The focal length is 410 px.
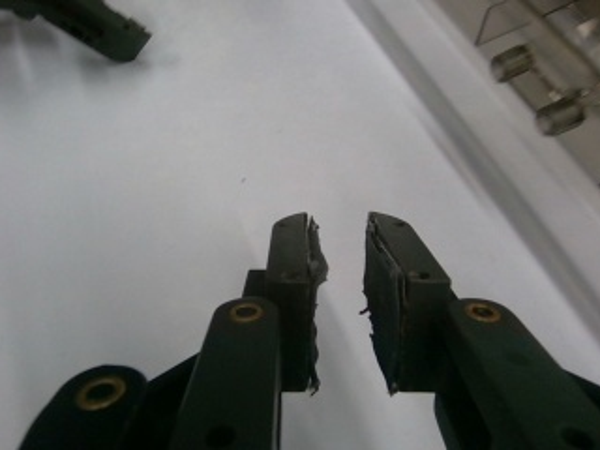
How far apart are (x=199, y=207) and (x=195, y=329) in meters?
0.049

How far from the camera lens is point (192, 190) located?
171mm

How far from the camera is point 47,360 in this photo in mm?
145

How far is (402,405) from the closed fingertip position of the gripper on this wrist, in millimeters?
62

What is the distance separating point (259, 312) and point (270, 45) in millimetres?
170

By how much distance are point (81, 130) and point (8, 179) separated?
0.121ft

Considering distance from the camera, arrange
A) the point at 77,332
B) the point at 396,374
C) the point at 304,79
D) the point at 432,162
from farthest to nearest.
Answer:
1. the point at 304,79
2. the point at 432,162
3. the point at 77,332
4. the point at 396,374

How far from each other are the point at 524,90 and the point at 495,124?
46mm

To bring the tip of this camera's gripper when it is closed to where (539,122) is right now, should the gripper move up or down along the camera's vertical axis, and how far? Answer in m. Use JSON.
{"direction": "up", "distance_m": 0.039}

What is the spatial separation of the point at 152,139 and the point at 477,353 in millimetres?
164

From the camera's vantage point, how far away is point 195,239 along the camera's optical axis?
0.531 ft

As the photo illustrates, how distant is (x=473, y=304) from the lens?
7.2cm

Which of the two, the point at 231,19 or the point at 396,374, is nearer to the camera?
the point at 396,374

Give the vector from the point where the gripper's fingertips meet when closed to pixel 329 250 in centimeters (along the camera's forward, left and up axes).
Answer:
(4.5, -0.2, -0.3)

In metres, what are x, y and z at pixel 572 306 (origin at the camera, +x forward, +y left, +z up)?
(0.145, -0.098, -0.029)

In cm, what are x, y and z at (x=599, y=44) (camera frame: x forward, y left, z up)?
(19.4, -14.4, 8.7)

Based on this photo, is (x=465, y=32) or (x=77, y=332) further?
(x=465, y=32)

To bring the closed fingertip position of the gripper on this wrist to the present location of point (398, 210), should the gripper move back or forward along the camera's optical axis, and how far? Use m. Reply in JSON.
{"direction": "forward", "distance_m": 0.051}

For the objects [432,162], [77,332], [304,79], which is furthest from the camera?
[304,79]

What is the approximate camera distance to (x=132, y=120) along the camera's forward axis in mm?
187

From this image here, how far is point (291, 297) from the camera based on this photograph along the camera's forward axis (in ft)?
0.249

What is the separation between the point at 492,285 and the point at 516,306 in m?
0.011

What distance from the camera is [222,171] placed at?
174 millimetres

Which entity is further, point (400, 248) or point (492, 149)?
point (492, 149)

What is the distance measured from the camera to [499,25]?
0.658 ft

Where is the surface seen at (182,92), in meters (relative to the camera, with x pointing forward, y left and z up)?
(0.193, 0.056, 0.063)

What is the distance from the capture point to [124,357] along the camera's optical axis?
14.4 cm
